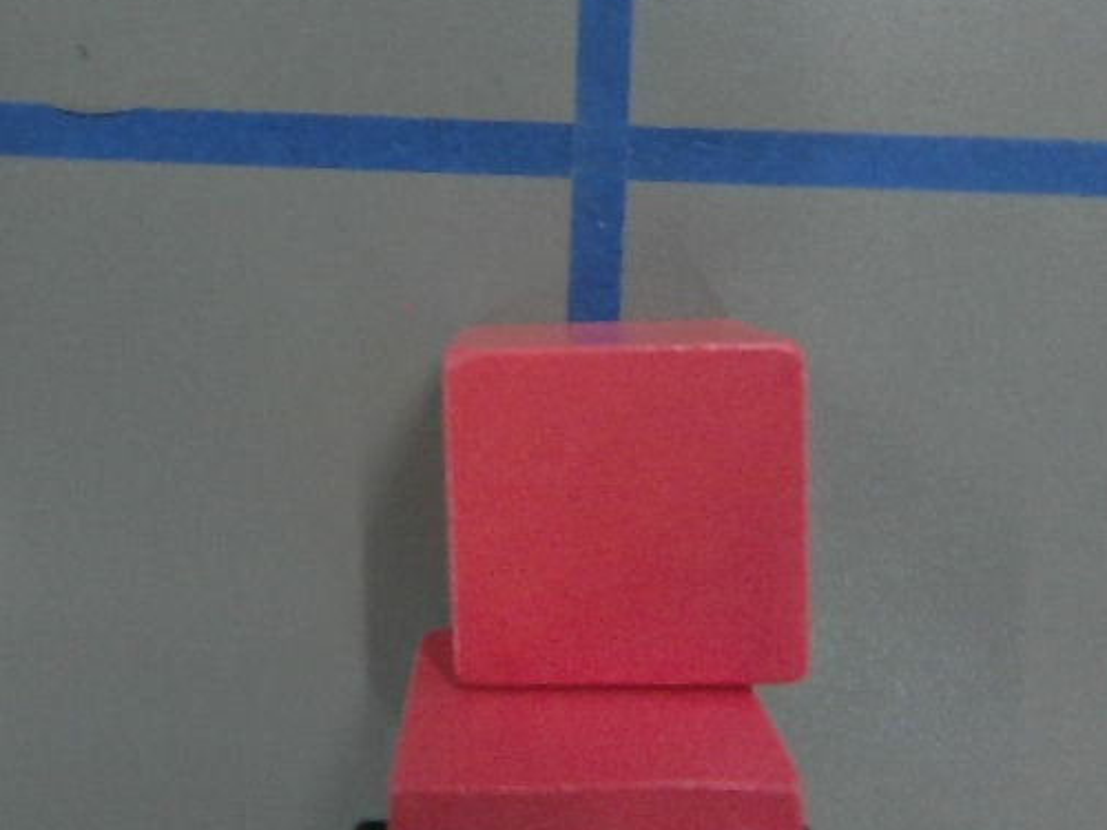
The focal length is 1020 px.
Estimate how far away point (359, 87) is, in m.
0.190
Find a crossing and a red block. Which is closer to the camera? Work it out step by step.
Crossing: at (605, 144), depth ~ 18.9 cm
Red block: at (596, 775), depth ~ 13.0 cm
Comparison: 13.0 < 18.9
Closer: red block
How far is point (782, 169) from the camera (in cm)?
18.9
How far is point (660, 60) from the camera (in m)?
0.188
